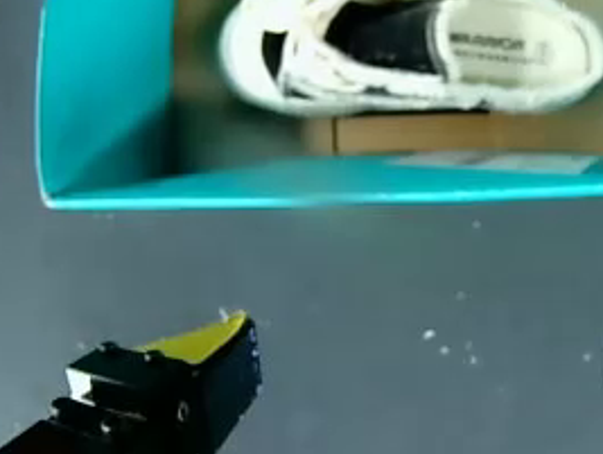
- Give the 3D distance separating pixel [461, 44] and pixel [292, 129].
- About 139 mm, straight-line.
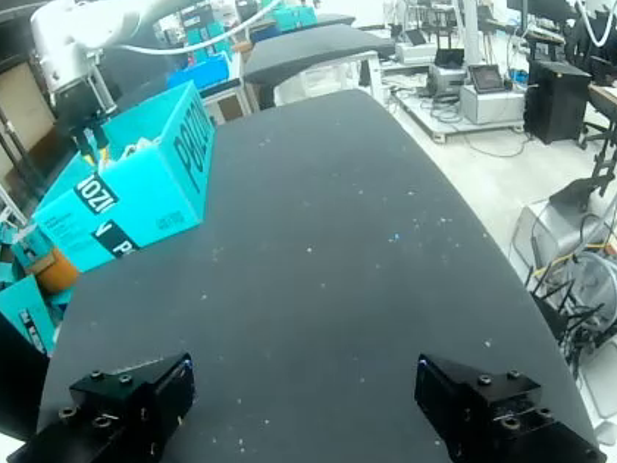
- Give the 3D distance separating pixel [323, 184] and pixel [259, 187].
- About 113 mm, straight-line.
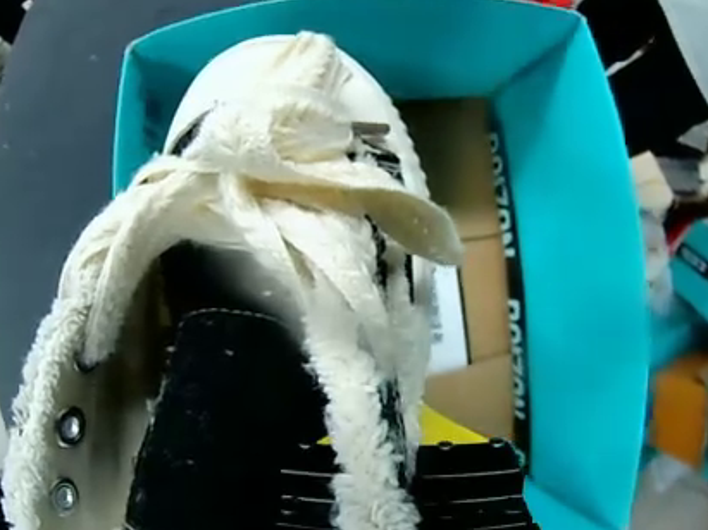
- Give the 3D distance separating pixel [493, 346] and pixel [355, 24].
- About 287 mm, straight-line.
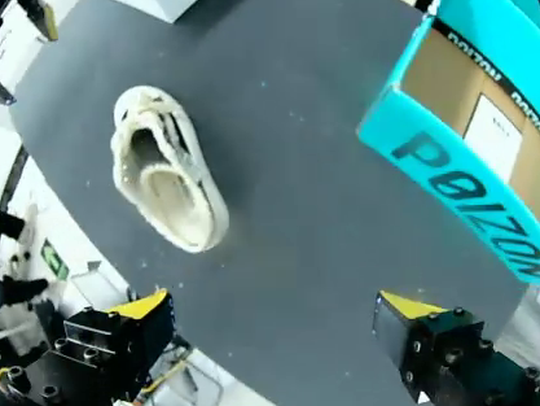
- Give the 3D distance separating pixel [136, 219] and pixel [218, 78].
- About 247 mm, straight-line.
